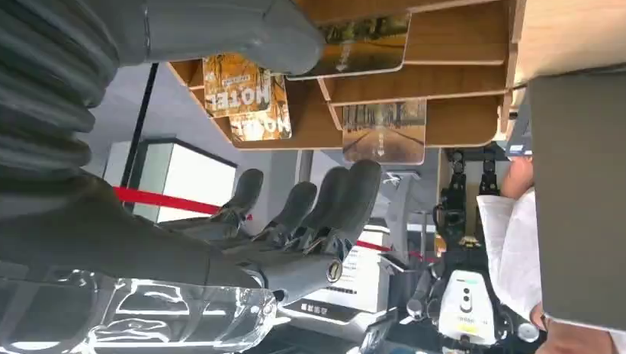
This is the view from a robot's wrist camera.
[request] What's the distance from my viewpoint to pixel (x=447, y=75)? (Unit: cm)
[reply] 17.4
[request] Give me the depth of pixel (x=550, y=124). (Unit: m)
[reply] 0.300
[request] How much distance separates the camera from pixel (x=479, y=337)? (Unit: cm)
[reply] 180.3
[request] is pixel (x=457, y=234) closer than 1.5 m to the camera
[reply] no
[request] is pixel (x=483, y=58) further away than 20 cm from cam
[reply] no
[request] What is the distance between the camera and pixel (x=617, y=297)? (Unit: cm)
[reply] 21.1
